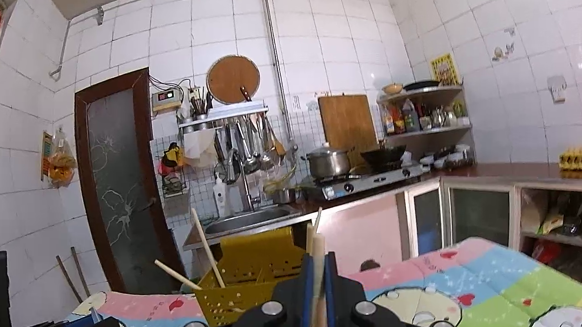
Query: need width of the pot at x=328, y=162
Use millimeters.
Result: 233 millimeters
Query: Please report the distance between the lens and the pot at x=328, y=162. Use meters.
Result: 1.411 meters
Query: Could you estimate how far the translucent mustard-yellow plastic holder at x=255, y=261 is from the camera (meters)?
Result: 0.340 meters
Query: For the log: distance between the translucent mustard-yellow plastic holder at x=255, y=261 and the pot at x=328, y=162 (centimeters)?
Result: 111.6 centimeters
